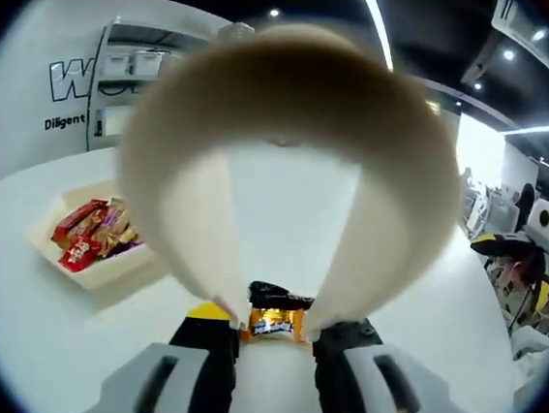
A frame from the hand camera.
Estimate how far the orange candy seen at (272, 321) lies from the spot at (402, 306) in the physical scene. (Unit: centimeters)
I'd say 13.0 cm.
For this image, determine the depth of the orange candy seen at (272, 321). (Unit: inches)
4.7 in.
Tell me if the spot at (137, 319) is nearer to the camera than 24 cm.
Yes.
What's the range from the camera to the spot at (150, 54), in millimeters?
Somewhere near 1180 mm.
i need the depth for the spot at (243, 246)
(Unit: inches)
The camera is 8.2 in from the spot at (243, 246).
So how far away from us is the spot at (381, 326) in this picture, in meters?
It's roughly 0.130 m from the lens.
